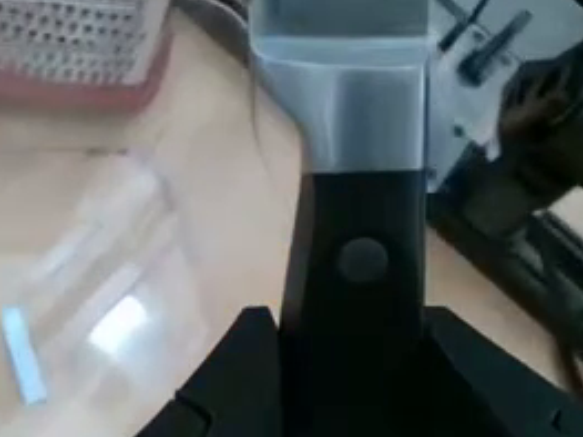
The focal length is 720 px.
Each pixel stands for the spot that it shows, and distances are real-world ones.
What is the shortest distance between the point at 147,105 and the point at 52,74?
5.9cm

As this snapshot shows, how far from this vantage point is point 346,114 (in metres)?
0.085

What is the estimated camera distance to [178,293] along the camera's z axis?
1.192 feet

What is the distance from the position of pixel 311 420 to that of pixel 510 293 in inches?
15.68

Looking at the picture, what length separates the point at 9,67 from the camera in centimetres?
35.6

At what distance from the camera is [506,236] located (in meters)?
0.459

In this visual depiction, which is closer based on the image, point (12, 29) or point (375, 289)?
point (375, 289)

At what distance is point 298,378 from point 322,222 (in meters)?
0.020

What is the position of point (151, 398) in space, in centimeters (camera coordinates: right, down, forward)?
(-6.4, 8.3, 33.1)

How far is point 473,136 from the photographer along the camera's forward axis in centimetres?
48.9

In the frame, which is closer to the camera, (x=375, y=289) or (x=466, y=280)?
(x=375, y=289)

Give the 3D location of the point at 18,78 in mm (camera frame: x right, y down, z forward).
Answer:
(-139, -71, 362)

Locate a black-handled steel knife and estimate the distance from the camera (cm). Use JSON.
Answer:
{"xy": [340, 67], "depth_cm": 8.4}

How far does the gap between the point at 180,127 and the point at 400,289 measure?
34.3 centimetres

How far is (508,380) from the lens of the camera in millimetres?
80

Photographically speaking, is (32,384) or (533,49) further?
(533,49)

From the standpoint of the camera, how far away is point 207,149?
16.47 inches

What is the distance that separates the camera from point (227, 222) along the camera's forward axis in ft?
1.306
